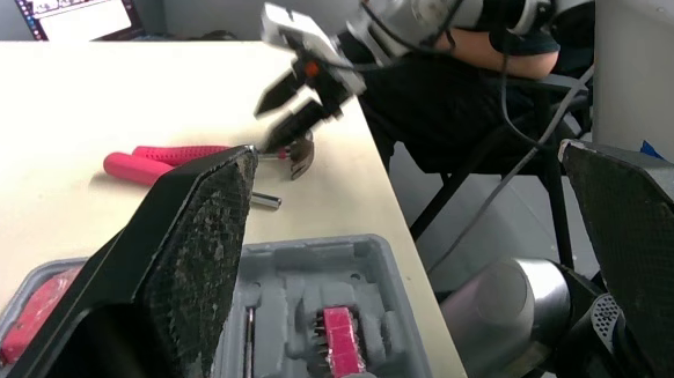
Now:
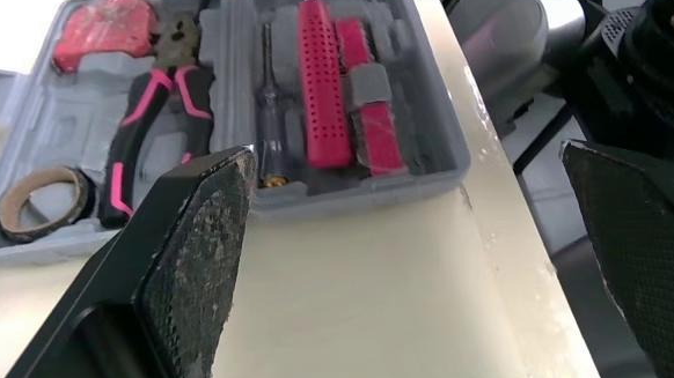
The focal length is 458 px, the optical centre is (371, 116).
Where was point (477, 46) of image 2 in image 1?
[462, 310]
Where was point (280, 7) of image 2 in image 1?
[266, 285]
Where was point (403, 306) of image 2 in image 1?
out of view
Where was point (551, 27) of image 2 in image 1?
[537, 298]
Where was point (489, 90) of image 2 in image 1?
[476, 363]
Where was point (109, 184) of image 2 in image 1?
out of view
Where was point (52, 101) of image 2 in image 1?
out of view
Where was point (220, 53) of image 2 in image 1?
hidden
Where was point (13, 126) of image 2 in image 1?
out of view
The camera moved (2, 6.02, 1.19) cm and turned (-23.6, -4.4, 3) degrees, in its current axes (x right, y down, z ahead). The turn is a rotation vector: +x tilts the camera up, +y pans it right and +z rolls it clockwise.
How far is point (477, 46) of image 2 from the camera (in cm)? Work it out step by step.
In image 1: (462, 310)
Lens distortion: small
Without the rotation = (462, 310) rotated by (23.6, 4.4, -3) degrees = (496, 107)
Shift in y = 107 − 46 = 61 px
Pixels from centre = 107 − 116 = -9 px
Depth = (focal length × move down − pixels from centre × move ahead) / shift = (458 × 6.02 − (-9) × 1.19) / 61 = (2757.16 − (-10.71)) / 61 = 2767.87 / 61 = 45.4 cm
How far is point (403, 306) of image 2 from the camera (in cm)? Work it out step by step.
In image 1: out of view, so can't triangulate
Depth by eye ≈ 20.2 cm
